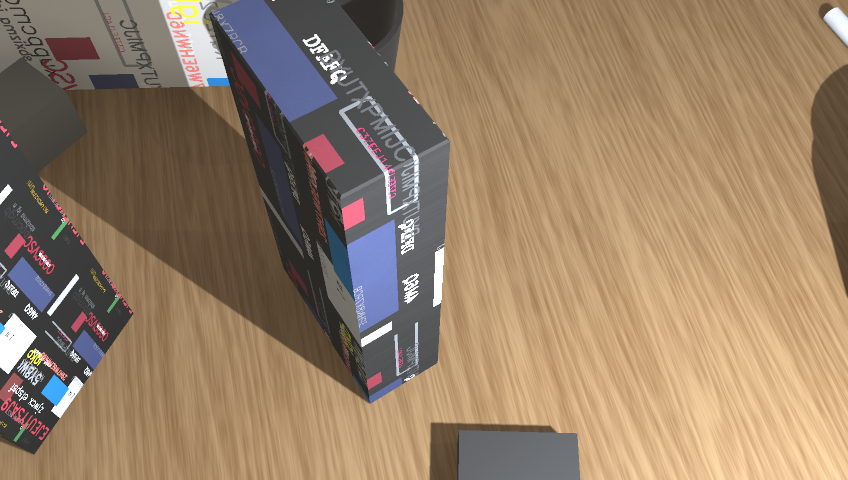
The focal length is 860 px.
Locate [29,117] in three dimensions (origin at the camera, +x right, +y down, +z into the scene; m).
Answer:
(-0.203, -0.063, 0.441)

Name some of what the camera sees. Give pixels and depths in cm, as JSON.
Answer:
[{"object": "cube", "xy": [37, 114], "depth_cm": 44.4}]

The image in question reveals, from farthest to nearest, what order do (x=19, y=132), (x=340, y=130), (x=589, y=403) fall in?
(x=19, y=132), (x=589, y=403), (x=340, y=130)

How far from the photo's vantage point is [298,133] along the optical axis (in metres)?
0.257

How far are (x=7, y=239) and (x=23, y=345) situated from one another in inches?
2.22

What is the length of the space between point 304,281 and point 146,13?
170 mm

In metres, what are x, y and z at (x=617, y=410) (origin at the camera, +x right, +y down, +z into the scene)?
(0.091, 0.080, 0.404)

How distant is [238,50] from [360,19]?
0.191 metres

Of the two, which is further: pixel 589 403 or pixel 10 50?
pixel 10 50

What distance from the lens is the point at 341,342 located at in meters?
0.387

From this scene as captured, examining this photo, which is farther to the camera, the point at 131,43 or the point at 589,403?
the point at 131,43

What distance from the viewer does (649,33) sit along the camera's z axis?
20.49 inches

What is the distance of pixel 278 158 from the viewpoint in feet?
0.983

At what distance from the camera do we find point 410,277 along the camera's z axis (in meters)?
0.318

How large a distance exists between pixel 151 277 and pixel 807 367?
328 mm

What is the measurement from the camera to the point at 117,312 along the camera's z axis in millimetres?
411

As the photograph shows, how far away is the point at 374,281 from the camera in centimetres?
30.2

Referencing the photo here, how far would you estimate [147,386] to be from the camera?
0.409 m
